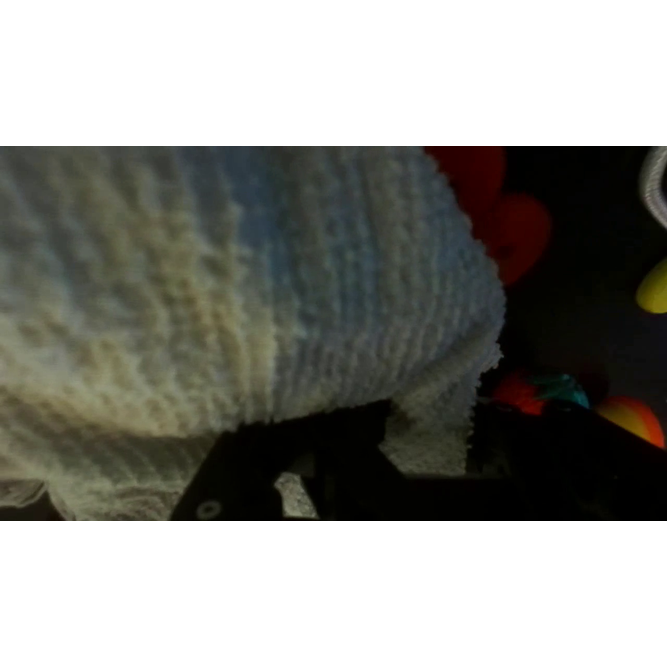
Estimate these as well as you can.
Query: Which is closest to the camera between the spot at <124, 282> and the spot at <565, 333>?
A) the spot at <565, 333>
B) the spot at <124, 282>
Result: B
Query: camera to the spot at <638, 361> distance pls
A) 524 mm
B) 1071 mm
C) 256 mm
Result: C
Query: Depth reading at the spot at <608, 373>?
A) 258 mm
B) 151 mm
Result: A
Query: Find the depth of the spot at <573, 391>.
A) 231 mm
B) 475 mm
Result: A
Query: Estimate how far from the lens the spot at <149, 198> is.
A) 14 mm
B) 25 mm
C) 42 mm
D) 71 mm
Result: D
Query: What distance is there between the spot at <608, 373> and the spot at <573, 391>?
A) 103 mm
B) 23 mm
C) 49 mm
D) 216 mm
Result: C
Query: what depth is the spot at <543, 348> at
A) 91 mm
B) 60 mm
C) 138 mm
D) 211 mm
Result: D
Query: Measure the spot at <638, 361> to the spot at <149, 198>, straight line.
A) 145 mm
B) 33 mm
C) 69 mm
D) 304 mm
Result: D
